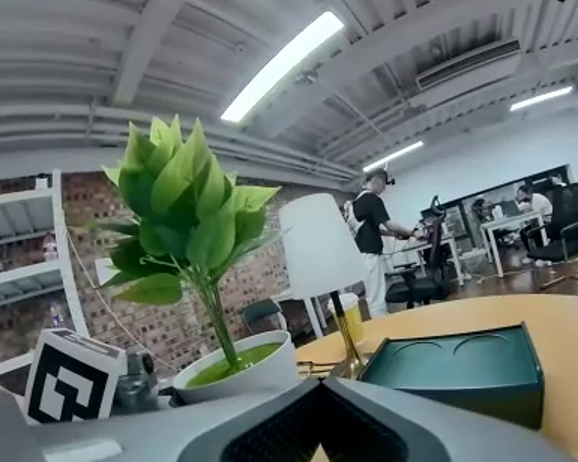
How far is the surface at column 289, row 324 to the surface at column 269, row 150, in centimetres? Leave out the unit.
220.5
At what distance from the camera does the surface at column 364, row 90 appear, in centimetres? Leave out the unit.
270.7
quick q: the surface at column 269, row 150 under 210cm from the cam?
no
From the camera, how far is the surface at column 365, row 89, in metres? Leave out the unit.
2.677
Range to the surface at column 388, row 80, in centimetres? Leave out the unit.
254.3
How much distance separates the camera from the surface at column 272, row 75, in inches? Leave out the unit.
60.1
